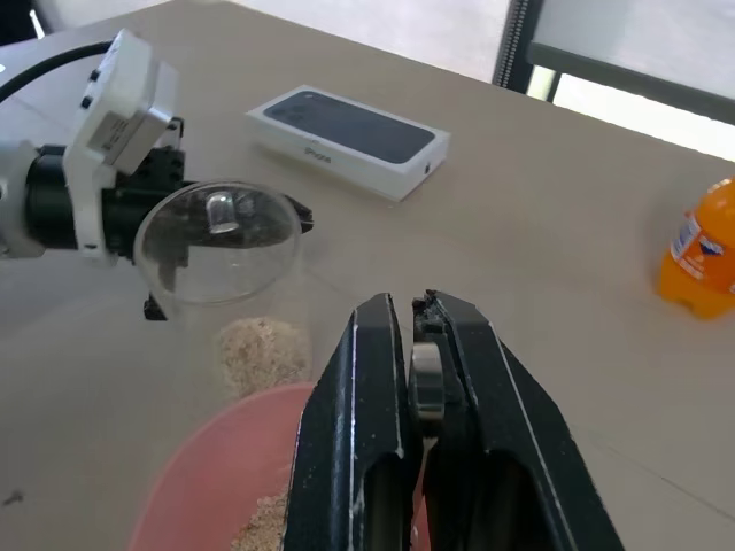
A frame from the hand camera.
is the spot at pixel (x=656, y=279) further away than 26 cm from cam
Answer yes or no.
yes
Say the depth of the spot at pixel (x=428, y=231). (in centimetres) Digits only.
37.2
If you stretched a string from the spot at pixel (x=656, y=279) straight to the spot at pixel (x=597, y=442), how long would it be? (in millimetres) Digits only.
158
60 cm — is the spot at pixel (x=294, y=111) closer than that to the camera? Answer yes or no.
yes
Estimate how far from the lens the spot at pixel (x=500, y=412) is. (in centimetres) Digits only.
6.2
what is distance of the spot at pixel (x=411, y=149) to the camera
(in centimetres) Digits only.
40.2
